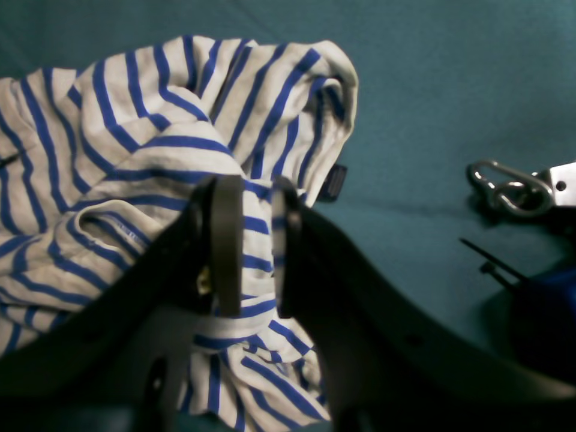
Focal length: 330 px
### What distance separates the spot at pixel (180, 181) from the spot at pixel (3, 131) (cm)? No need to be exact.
That's roughly 13 cm.

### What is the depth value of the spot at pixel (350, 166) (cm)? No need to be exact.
20 cm.

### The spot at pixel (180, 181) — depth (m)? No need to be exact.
0.17 m from the camera.

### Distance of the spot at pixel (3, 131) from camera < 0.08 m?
No

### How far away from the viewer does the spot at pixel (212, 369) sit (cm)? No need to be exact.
19 cm, roughly.

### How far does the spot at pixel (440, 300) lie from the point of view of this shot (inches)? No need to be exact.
Depth: 8 in.

